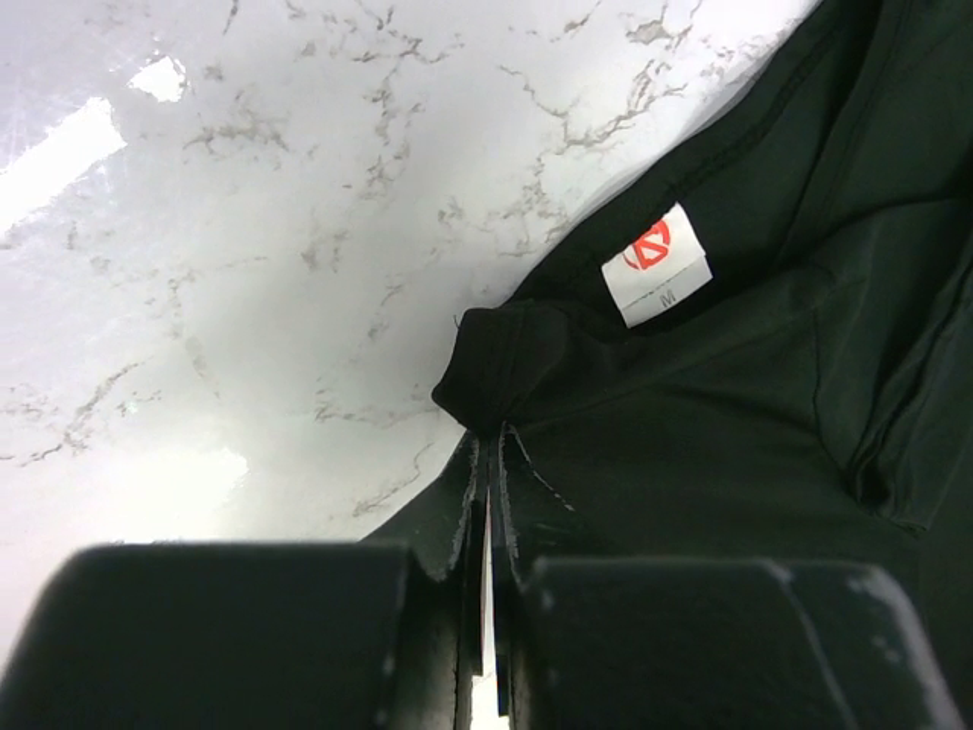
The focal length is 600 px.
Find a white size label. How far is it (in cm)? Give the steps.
Position in the image: (660, 269)
Opposite edges: (613, 296), (697, 240)
Apparent size = √((697 - 613)² + (296 - 240)²) = 101 px
Real size ≈ 3.1 cm
Depth = focal length · real size / apparent size = 600 · 3.1 / 101 = 18.4 cm
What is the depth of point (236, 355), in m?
0.138
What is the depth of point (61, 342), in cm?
12.3
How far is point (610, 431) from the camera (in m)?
0.187
